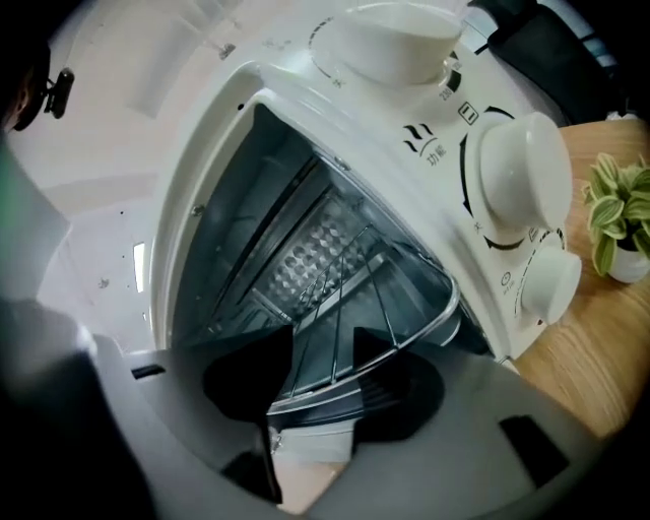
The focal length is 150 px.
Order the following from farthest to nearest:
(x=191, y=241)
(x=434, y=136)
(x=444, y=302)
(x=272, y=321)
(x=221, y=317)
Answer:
(x=272, y=321) > (x=221, y=317) > (x=444, y=302) > (x=191, y=241) > (x=434, y=136)

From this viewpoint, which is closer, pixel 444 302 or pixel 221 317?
pixel 444 302

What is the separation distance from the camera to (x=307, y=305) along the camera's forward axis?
35.5 centimetres

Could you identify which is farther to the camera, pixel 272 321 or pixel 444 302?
pixel 272 321

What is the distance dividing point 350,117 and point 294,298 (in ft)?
1.18

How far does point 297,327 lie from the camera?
0.35 metres

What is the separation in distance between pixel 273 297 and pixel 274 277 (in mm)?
55

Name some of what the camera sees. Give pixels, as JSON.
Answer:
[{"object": "baking tray", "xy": [330, 389]}]

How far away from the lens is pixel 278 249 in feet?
0.88

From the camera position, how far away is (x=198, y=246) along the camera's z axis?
0.264 feet

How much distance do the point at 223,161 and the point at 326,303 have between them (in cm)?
30.7

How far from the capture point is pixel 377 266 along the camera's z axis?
259 millimetres

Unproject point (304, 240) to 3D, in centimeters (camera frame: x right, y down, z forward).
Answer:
(-4.0, -2.8, 31.0)

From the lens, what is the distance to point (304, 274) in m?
0.33

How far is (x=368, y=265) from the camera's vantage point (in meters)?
0.28

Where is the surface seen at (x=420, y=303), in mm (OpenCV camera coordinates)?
(88, 45, 122)

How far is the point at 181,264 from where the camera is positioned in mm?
74
